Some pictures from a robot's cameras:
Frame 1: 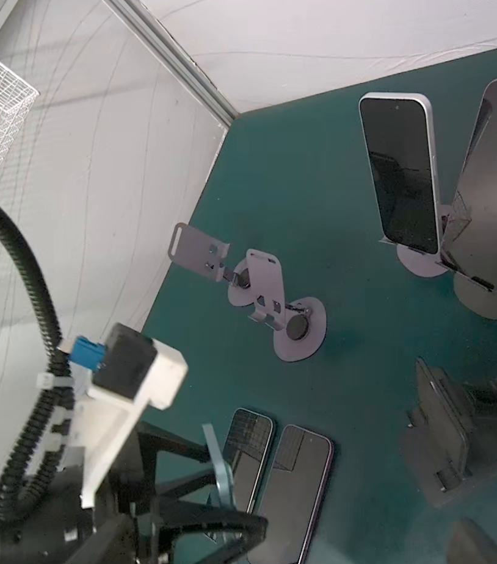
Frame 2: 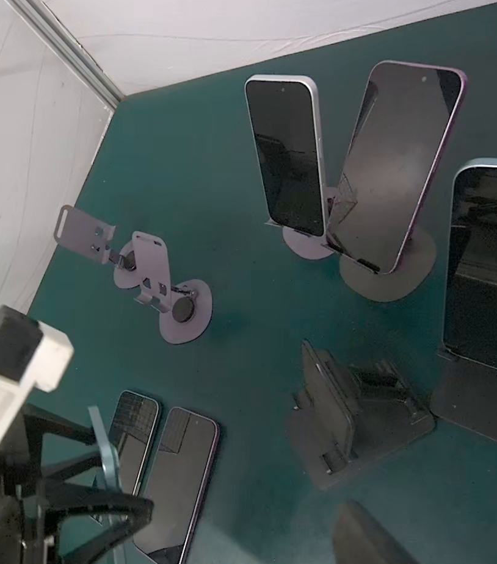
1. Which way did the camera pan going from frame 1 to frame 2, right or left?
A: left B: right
B: right
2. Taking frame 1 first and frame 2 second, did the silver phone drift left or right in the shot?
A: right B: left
B: left
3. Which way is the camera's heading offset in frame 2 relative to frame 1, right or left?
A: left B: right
B: right
